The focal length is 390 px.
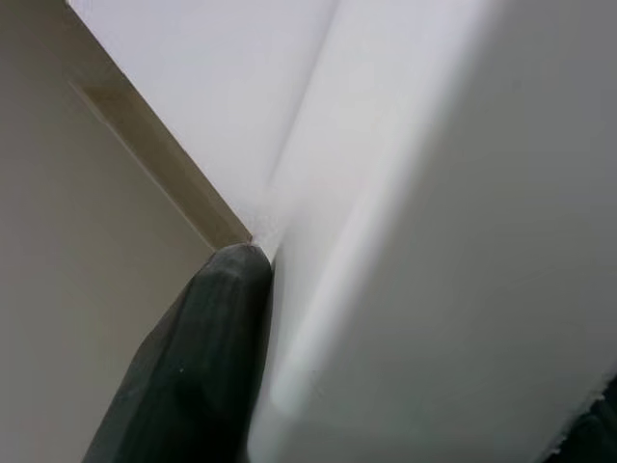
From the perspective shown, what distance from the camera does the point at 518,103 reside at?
0.047 meters

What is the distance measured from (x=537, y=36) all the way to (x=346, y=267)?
0.118ft

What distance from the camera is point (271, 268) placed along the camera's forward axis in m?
0.088

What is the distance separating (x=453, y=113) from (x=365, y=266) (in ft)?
0.074

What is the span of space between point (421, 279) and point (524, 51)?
3.1 centimetres

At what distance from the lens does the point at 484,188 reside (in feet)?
0.165

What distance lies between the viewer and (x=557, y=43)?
44mm

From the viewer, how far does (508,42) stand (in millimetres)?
44

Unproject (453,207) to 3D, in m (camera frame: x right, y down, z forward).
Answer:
(0.018, -0.003, 0.051)

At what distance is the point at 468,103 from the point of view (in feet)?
0.153

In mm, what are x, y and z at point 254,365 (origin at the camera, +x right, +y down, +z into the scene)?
(-9, 22, 64)

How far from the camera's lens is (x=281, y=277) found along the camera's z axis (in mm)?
74

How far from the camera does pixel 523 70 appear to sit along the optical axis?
0.149 ft

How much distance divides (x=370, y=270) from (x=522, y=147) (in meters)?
0.025

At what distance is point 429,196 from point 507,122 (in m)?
0.013

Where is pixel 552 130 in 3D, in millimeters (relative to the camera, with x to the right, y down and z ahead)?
(29, -12, 48)

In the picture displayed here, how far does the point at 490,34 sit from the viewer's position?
44mm
